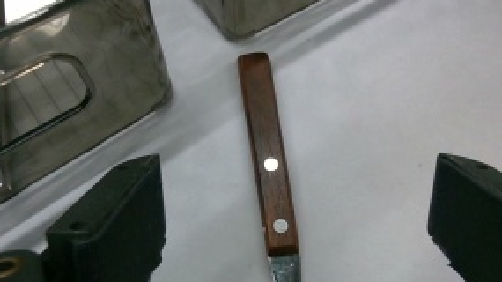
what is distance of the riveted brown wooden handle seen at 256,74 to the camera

184 mm

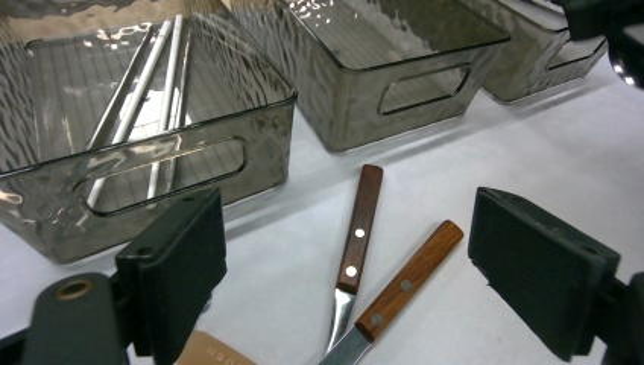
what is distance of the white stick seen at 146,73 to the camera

295 mm

